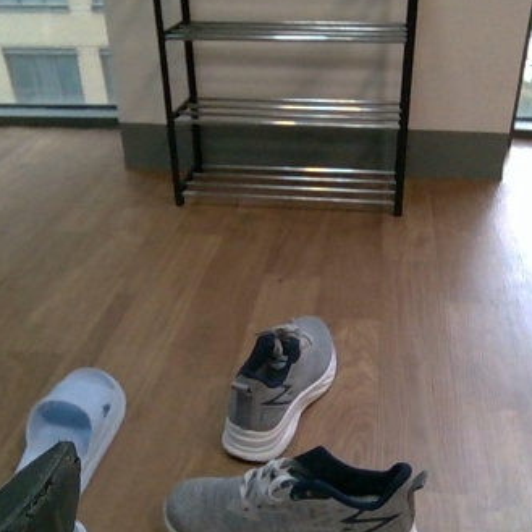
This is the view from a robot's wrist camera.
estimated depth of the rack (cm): 153
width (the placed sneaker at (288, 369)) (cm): 10
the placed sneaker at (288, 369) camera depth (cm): 80
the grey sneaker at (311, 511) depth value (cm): 62
